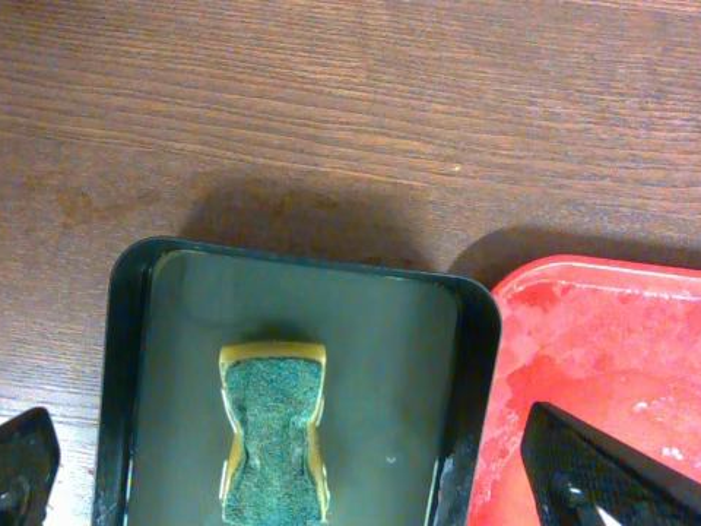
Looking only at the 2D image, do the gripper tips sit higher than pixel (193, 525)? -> Yes.
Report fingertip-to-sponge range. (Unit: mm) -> From the end effector fingertips to the sponge it is 171 millimeters.
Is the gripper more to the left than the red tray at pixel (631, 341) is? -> Yes.
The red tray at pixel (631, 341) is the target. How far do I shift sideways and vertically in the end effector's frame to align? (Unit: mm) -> The alignment correction needed for the red tray at pixel (631, 341) in the gripper's frame is 190 millimeters right and 82 millimeters down.
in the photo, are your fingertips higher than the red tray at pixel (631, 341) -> No.
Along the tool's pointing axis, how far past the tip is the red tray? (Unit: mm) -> The axial distance from the jaws to the red tray is 147 millimeters.
